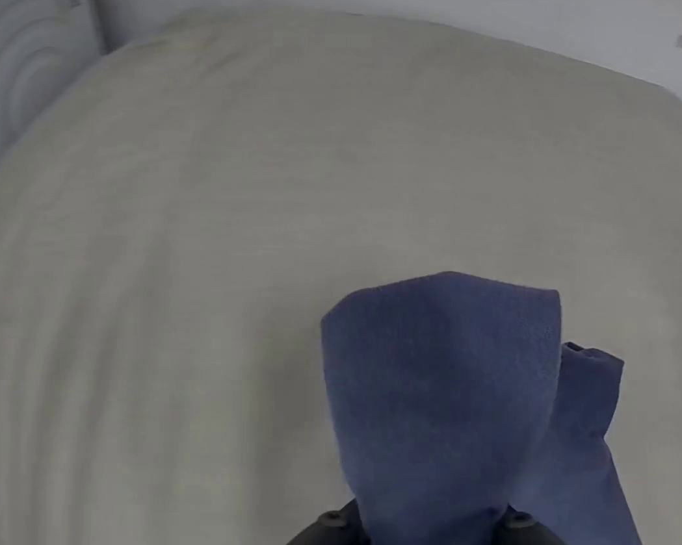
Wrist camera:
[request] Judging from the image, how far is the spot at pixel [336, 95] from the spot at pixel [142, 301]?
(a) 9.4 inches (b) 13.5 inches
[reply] (b) 13.5 inches
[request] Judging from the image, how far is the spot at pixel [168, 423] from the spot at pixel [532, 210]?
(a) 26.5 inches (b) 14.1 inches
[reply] (b) 14.1 inches
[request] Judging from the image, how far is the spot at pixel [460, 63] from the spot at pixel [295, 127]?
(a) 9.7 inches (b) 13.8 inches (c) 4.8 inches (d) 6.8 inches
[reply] (b) 13.8 inches
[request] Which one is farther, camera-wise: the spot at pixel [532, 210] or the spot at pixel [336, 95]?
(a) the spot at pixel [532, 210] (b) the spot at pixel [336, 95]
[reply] (b) the spot at pixel [336, 95]
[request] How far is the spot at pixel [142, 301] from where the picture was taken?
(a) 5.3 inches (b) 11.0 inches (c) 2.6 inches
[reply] (b) 11.0 inches
